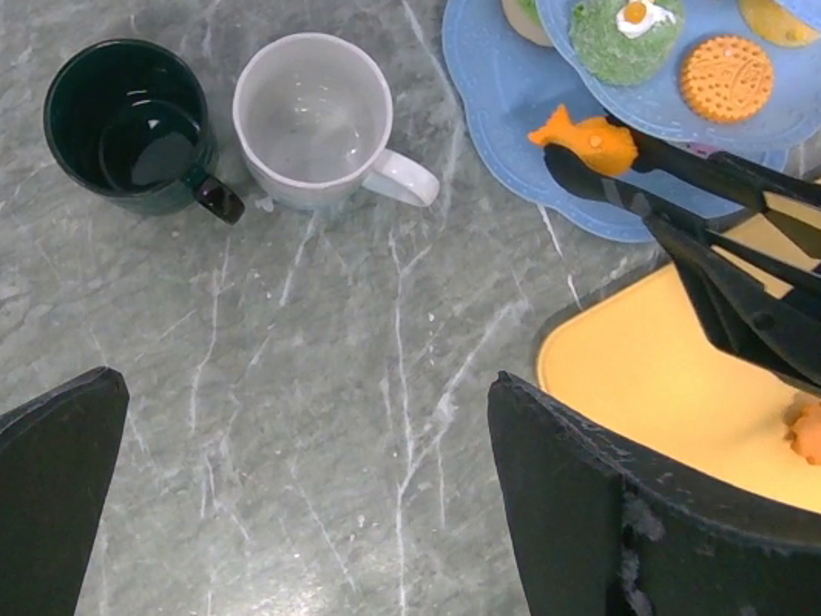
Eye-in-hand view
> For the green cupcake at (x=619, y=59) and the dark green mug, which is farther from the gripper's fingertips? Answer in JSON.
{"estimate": "dark green mug"}
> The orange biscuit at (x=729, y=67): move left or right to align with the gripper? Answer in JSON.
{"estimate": "left"}
